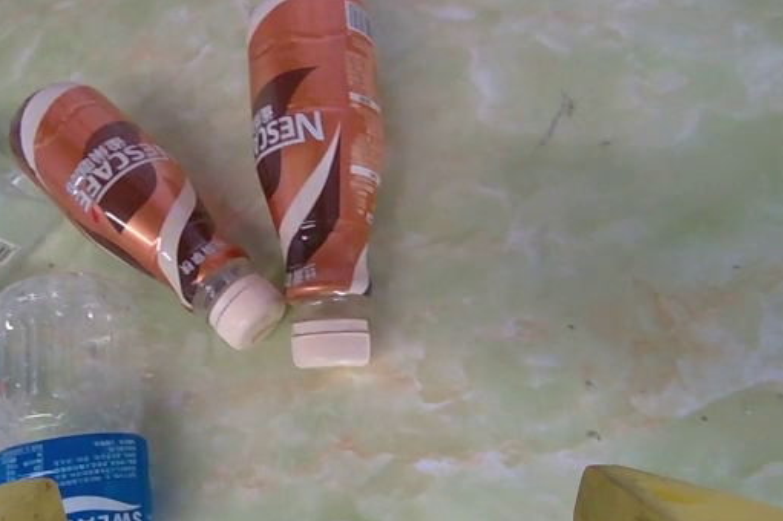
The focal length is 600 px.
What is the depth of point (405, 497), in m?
0.237
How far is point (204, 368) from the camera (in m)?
0.286
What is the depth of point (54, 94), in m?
0.291
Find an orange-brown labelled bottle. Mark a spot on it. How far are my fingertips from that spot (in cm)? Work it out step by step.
Where the fingertips would meet: pixel (318, 502), depth ≈ 9.3 cm
Orange-brown labelled bottle: pixel (127, 195), depth ≈ 26.7 cm
Forward = object depth - fingertip depth = 26.7 - 9.3 = 17.4 cm
Right of the fingertips ≈ -8.2 cm
Down from the fingertips ≈ -6.9 cm
Total distance = sqrt(forward^2 + right^2 + down^2) = sqrt(17.4^2 + (-8.2)^2 + (-6.9)^2) = 20.4 cm
